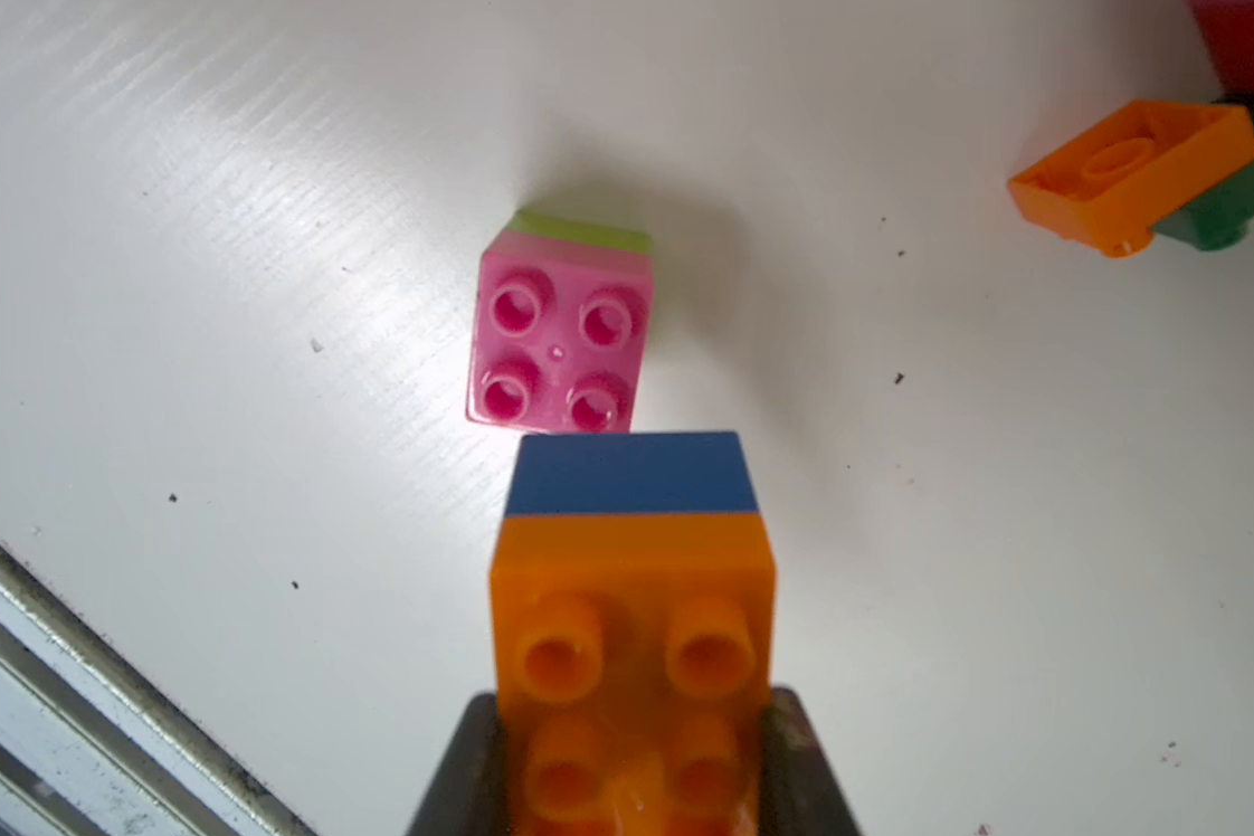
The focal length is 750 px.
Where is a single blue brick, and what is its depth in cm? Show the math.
Location: (633, 474)
Edges: (511, 477), (748, 472)
Size in the image = sqrt((748 - 511)^2 + (477 - 472)^2) = 237 px
Actual size ≈ 3.3 cm
Depth = focal length * actual size / size in the image = 750 * 3.3 / 237 = 10.4 cm
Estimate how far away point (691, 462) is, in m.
0.11
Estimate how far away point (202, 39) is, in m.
0.16
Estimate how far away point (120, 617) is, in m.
0.20
